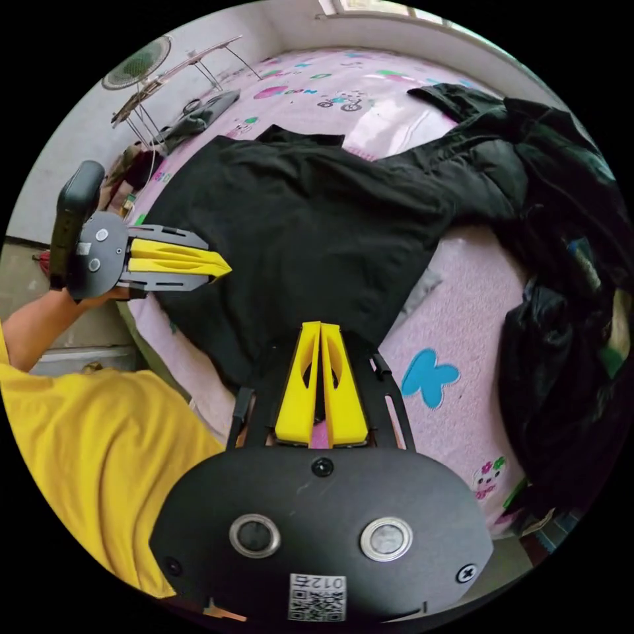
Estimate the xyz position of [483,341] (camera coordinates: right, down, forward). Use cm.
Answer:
(30.4, 3.2, 25.7)

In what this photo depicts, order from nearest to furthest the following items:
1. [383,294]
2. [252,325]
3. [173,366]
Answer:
[383,294]
[252,325]
[173,366]

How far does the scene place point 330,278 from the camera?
25.2 cm

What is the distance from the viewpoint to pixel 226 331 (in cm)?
29.7

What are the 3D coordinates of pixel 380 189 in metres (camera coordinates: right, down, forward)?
(0.101, -0.216, 0.242)

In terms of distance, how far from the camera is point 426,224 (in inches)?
9.12

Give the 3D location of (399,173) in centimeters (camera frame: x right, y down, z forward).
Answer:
(16.1, -29.6, 27.1)

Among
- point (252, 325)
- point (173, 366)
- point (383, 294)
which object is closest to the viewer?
point (383, 294)

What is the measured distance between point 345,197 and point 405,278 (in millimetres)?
165

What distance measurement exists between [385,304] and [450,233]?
0.691 feet

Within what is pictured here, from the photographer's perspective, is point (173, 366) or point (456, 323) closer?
point (456, 323)

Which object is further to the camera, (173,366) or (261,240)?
(173,366)

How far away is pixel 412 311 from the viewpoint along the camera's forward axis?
273 millimetres

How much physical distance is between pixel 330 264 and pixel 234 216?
242 millimetres

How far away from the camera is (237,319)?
29.9 cm

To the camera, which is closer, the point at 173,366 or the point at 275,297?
the point at 275,297

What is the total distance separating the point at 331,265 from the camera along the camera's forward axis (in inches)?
10.02

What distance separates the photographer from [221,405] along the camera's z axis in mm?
328

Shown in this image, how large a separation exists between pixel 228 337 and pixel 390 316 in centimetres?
26.3

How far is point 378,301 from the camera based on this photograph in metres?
0.24

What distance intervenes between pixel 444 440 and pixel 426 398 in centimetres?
11.4

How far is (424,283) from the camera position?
27.1 centimetres

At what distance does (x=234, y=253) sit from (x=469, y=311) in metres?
0.44
